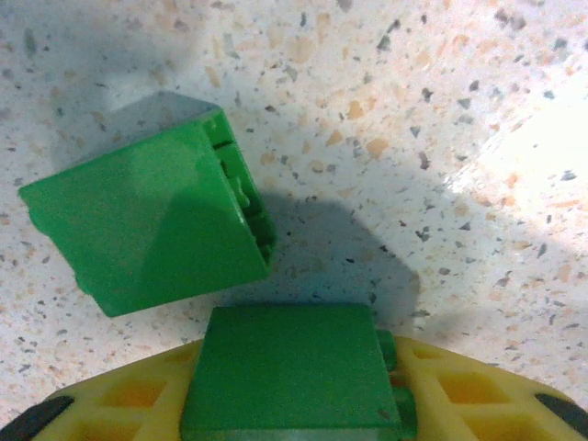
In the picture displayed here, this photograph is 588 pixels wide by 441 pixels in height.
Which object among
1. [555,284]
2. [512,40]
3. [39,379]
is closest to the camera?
[512,40]

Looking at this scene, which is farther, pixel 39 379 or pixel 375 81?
pixel 39 379

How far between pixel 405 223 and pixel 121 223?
0.191 feet

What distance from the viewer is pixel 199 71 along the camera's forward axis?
68mm

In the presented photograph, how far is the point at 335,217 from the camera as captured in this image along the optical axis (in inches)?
3.15

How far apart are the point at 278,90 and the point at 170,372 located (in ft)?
0.196

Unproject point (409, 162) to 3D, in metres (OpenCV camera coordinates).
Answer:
(0.023, -0.013, 0.073)

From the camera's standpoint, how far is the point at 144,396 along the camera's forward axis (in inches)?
2.81

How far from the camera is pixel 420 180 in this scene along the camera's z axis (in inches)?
2.95

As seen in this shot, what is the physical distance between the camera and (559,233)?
0.078 meters

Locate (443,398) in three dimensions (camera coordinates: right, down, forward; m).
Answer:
(0.026, 0.030, 0.062)

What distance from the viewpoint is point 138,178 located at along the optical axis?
0.062m

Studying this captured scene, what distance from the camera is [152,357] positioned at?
0.079 m

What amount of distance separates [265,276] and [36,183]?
1.77 inches

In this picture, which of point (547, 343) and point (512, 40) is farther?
point (547, 343)

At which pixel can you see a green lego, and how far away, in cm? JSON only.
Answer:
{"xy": [289, 359], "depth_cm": 7.6}

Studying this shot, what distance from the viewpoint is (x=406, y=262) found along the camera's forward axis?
8.4 cm
